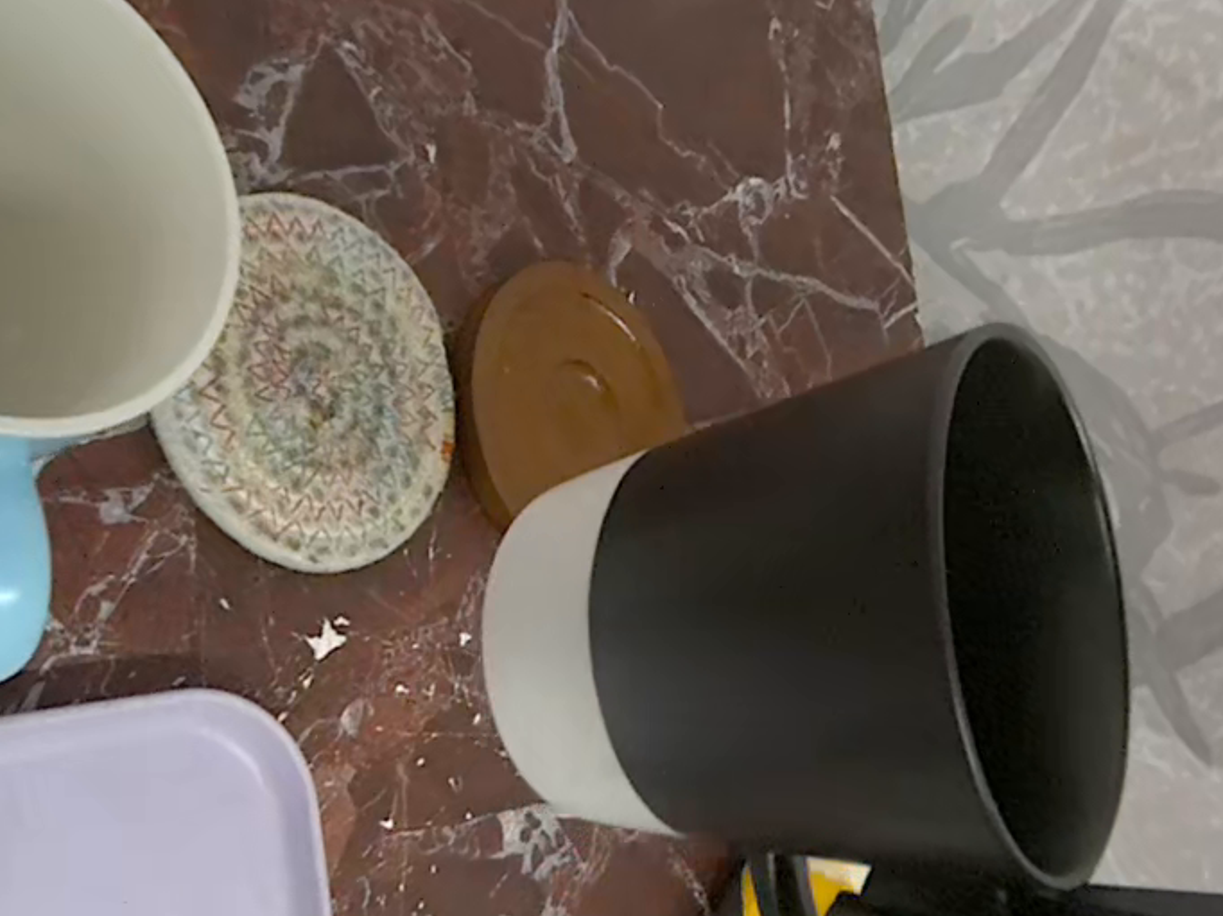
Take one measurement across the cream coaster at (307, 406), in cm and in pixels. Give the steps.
True size: about 10.6 cm
Edges: (256, 554), (384, 241)
Size in pixels = sqrt((384 - 256)^2 + (554 - 241)^2) = 338 px
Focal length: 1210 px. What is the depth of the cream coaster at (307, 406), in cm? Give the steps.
Depth = focal length * true size / size in pixels = 1210 * 10.6 / 338 = 37.9 cm
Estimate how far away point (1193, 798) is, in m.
0.669
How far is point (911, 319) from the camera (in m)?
0.670
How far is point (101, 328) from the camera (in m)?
0.244
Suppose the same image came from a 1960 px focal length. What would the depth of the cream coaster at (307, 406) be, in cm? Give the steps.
Depth = focal length * true size / size in pixels = 1960 * 10.6 / 338 = 61.5 cm
